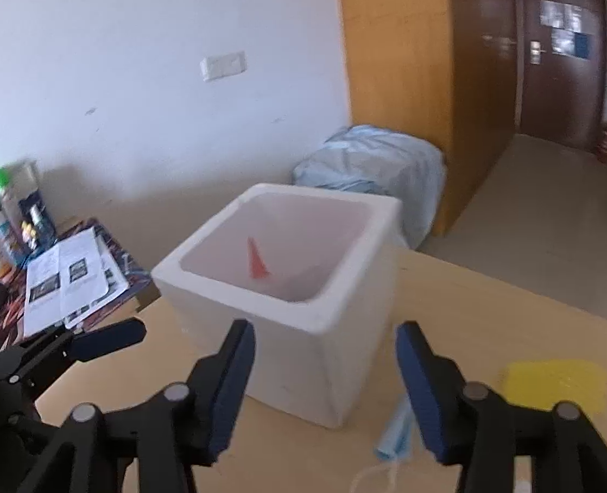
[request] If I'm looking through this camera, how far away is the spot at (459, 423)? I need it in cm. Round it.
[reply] roughly 6 centimeters
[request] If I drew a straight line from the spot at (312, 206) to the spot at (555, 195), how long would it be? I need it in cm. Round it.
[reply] roughly 247 centimeters
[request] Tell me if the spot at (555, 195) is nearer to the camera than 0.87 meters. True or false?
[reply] false
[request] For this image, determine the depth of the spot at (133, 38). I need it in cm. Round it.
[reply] roughly 79 centimeters
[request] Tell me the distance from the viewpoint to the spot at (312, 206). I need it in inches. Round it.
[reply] roughly 13 inches
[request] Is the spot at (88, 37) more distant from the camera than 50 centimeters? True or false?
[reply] true
